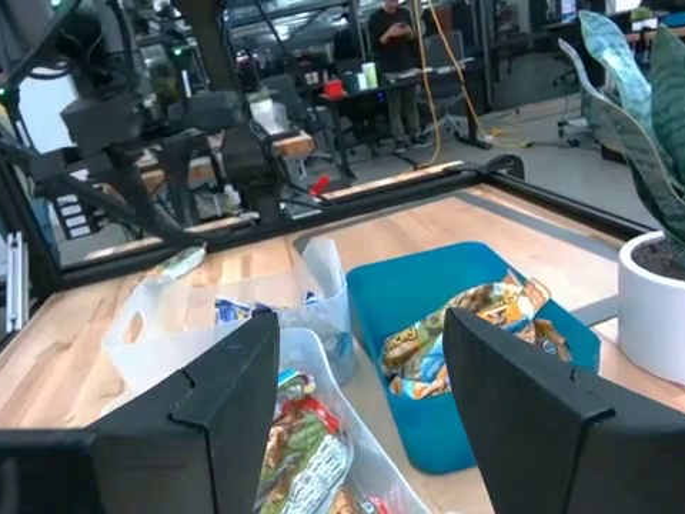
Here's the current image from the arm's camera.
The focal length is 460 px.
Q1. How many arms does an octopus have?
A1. An octopus has eight arms.

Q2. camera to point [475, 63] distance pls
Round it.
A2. 13 feet

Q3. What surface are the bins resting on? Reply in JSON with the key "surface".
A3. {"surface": "wooden tabletop"}

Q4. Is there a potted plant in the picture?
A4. Yes, there is one.

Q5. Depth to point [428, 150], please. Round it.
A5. 13 feet

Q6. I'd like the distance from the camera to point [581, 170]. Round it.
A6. 10 feet

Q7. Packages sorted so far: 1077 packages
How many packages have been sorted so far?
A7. So far, 1077 packages have been sorted.

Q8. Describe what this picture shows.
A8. Two black gripper fingers reach toward bins of colorful snack packages, with a leafy plant in a white pot to the right and a robot arm and a standing person farther back.

